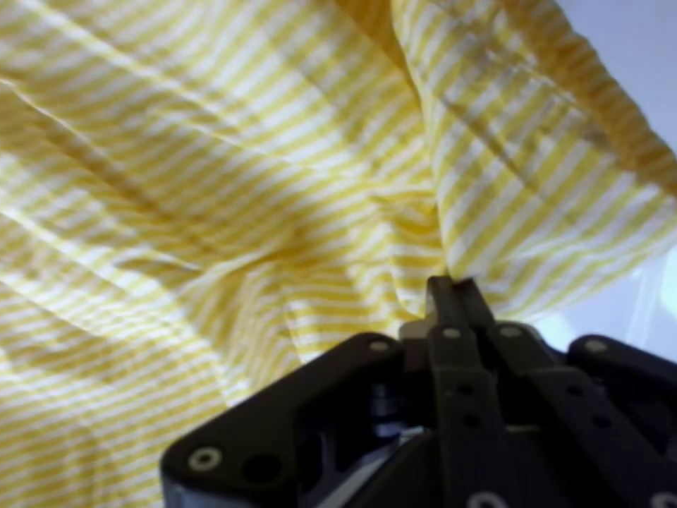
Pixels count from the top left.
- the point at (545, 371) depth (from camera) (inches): 4.0
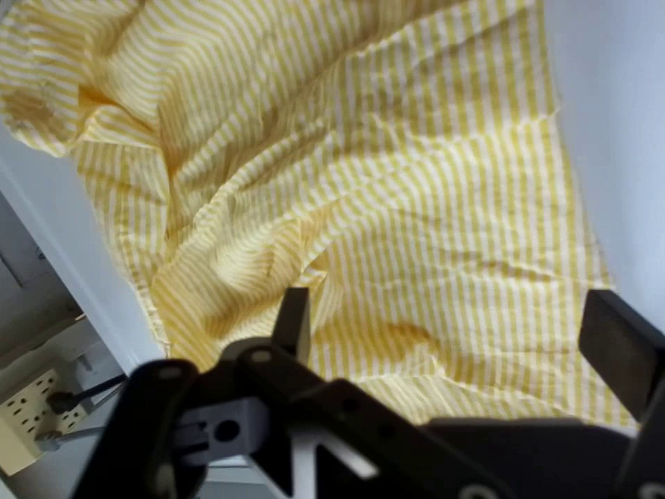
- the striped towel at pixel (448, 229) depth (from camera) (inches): 12.3
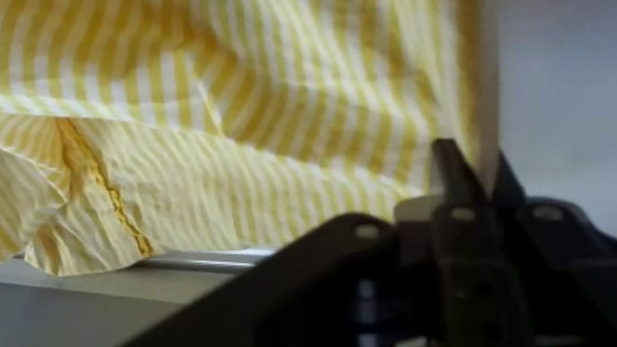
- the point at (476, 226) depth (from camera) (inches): 4.8
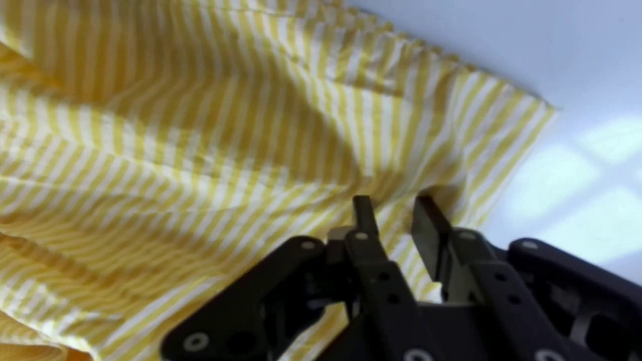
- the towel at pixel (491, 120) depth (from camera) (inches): 6.2
